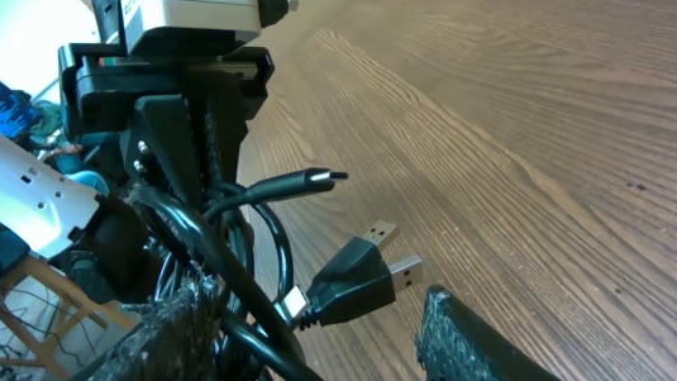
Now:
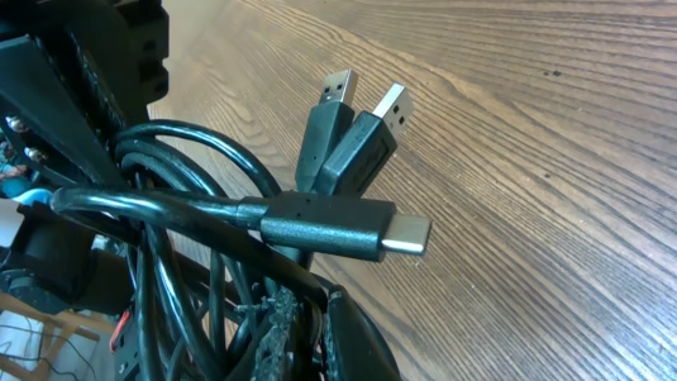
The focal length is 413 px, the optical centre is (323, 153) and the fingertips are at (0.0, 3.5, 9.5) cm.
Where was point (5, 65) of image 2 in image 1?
[161, 113]
